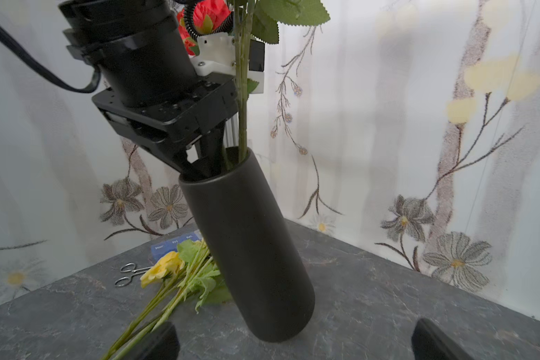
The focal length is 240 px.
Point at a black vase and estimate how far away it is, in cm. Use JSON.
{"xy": [236, 212], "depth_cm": 21.3}
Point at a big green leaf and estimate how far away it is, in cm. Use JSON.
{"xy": [305, 18], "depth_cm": 24.3}
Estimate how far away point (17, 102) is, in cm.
39.0
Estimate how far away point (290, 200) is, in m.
0.635
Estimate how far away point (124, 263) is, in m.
0.484
